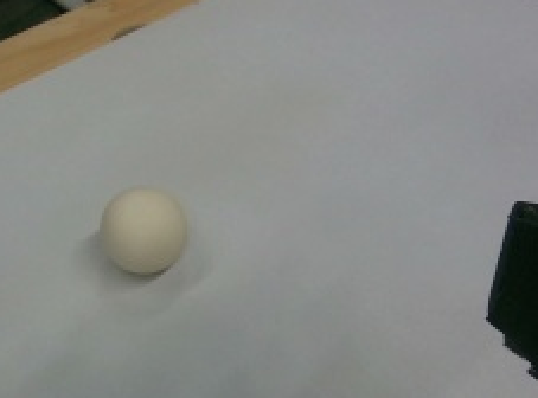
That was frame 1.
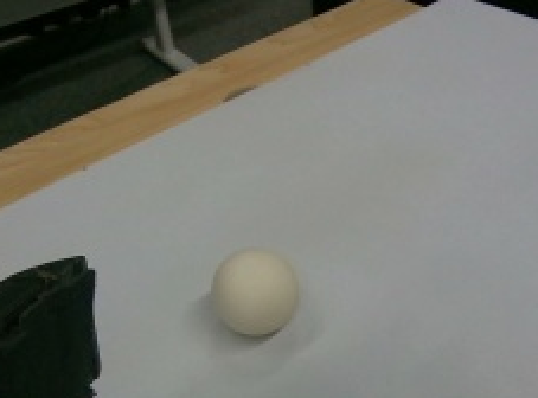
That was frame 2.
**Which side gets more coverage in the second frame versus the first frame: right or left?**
left

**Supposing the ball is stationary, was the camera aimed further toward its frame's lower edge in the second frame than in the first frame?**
no

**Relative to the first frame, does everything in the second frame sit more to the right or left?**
right

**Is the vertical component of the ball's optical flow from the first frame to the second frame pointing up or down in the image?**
down

